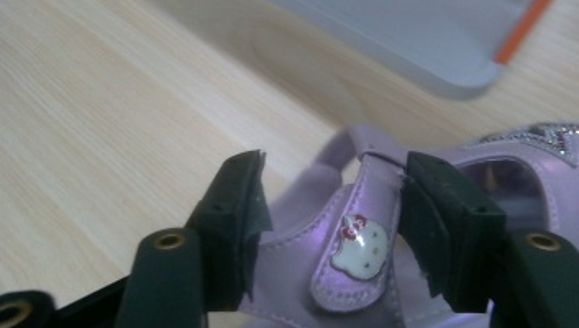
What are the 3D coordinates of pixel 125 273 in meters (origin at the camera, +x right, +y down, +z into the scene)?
(-0.073, 0.048, 0.161)

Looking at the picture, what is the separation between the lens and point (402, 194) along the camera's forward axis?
0.309 feet

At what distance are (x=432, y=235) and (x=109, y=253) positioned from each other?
0.144m

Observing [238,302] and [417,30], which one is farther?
[417,30]

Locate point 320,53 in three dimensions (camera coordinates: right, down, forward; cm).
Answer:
(1.9, -6.7, 21.4)

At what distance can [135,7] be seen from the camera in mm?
238

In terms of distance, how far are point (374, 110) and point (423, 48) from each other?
0.051 metres

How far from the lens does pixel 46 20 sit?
23.5 centimetres

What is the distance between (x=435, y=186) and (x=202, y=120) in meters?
0.143

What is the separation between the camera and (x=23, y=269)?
16.3cm

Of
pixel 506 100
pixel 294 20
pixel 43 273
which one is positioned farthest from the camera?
pixel 294 20

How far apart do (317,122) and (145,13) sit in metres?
0.141

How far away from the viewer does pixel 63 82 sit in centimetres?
21.1

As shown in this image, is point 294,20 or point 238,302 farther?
point 294,20

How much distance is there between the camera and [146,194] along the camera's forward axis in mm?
177

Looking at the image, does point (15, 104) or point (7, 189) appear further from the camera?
point (15, 104)

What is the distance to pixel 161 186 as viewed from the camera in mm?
179

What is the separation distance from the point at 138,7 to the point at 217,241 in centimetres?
22.3

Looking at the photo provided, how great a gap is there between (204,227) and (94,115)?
0.162 m

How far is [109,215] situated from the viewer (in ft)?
0.568

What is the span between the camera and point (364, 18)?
21.8 centimetres

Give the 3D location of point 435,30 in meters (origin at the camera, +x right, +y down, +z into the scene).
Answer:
(0.089, -0.082, 0.212)

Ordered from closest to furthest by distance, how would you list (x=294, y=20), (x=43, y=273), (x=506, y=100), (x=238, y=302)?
1. (x=238, y=302)
2. (x=43, y=273)
3. (x=506, y=100)
4. (x=294, y=20)
